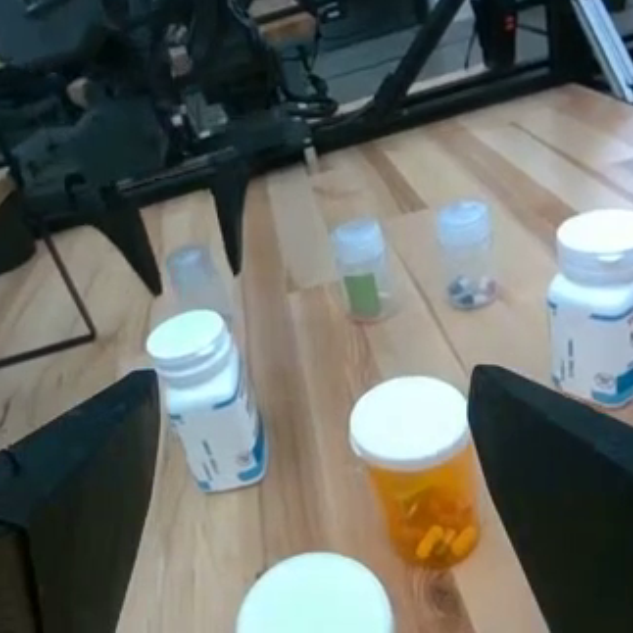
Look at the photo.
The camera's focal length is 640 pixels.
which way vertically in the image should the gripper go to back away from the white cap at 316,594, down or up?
up
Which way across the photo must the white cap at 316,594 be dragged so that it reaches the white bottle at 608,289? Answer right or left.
right
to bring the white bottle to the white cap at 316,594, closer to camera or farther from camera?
closer
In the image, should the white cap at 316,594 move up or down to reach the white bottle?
up
